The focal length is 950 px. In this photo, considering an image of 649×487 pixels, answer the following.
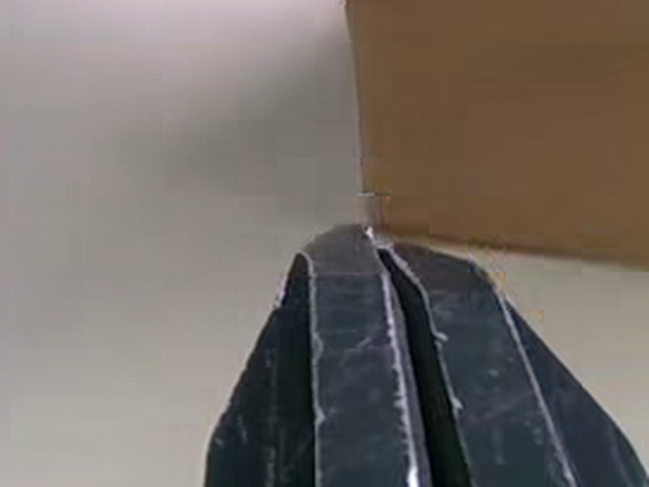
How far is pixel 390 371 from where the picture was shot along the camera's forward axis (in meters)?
0.068

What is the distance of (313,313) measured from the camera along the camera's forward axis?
2.86 inches

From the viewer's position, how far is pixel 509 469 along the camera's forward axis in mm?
62

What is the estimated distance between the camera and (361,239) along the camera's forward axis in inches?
3.40

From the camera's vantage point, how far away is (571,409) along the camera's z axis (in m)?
0.068

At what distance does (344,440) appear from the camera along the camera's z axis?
0.204 ft

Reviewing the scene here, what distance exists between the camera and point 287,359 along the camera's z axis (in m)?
0.070

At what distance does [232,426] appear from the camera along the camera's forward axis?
0.069 m
